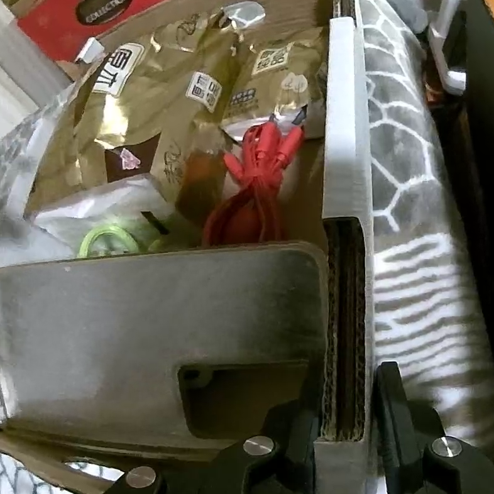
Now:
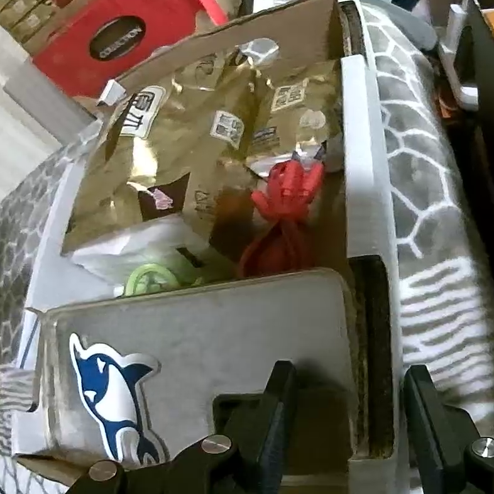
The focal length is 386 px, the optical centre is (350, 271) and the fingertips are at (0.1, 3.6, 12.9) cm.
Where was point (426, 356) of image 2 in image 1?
[398, 335]
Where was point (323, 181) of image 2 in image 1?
[300, 147]
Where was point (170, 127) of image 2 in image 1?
[145, 86]
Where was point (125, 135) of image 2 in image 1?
[97, 92]
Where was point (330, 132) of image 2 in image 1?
[311, 97]
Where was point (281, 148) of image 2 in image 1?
[259, 111]
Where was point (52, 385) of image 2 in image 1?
[5, 352]
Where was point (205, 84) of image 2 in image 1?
[186, 44]
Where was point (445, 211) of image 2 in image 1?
[426, 185]
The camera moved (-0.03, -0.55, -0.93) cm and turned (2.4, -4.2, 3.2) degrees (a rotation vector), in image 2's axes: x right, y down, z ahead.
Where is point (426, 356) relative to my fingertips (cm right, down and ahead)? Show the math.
Same point in image 1: (398, 335)
Lens distortion: small
Without the rotation = (398, 335) rotated by (-2.4, 4.2, -3.2) degrees = (432, 349)
Disparity in y = 349 - 356 = -7 px, too small to triangulate
Depth ≈ 15.2 cm
Right of the camera = (x - centre x) · depth / focal length = (426 - 350) · 15.2 / 386 = 3.0 cm
Down from the camera = (y - centre y) · depth / focal length = (356 - 271) · 15.2 / 386 = 3.3 cm
Offset = (right, down, depth) - fingertips = (3.0, 3.3, 15.2) - (0.1, 3.6, 12.9) = (2.9, -0.3, 2.3) cm
Between the fingers? no
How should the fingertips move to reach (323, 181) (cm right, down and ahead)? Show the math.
Same point in image 1: (300, 147)
Lens distortion: too large to triangulate
Depth ≈ 17.4 cm
Right of the camera = (x - centre x) · depth / focal length = (323 - 350) · 17.4 / 386 = -1.2 cm
Down from the camera = (y - centre y) · depth / focal length = (181 - 271) · 17.4 / 386 = -4.1 cm
Offset = (right, down, depth) - fingertips = (-1.2, -4.1, 17.4) - (0.1, 3.6, 12.9) = (-1.3, -7.7, 4.5) cm
Between the fingers? no
